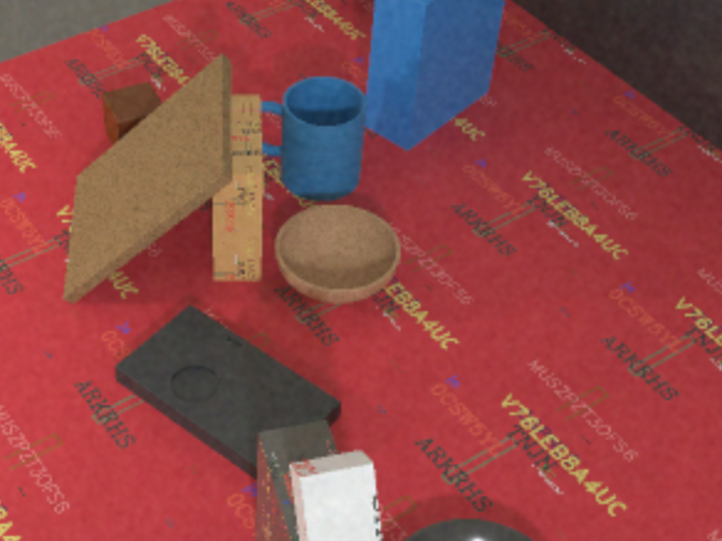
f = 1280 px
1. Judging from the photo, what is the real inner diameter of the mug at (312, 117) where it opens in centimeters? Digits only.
6.5
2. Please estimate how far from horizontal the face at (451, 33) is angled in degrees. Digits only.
90
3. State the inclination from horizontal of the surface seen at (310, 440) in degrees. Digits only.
0
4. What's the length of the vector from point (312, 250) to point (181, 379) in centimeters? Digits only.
18.0
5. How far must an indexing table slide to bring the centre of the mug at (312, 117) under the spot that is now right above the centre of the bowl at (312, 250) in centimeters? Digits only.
12.7
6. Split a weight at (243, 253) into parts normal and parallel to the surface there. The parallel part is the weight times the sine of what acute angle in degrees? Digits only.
90
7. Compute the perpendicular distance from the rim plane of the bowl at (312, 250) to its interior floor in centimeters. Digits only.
3.1
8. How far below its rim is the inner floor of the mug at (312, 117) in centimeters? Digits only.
7.9
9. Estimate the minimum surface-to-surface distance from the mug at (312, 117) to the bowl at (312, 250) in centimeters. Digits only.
4.1
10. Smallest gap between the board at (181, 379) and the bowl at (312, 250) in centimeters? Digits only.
6.4
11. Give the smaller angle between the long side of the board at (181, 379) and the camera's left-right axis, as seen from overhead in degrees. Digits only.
37
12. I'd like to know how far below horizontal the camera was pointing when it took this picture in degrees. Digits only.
45
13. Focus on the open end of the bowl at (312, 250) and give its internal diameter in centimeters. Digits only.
9.5
